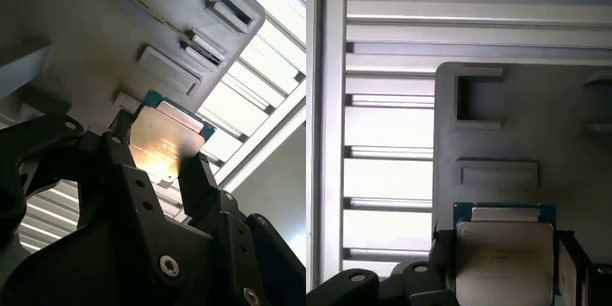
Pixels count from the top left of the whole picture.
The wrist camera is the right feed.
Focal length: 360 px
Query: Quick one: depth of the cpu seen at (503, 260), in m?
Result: That's 0.157 m.
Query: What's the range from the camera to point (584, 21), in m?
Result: 0.256 m from the camera.
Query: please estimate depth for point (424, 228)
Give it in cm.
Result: Close to 27.8 cm.
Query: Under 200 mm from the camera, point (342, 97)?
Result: no
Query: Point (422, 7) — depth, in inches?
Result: Point (422, 7) sits about 10.3 in away.
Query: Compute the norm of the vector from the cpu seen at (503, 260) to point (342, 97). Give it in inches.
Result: Roughly 7.2 in.
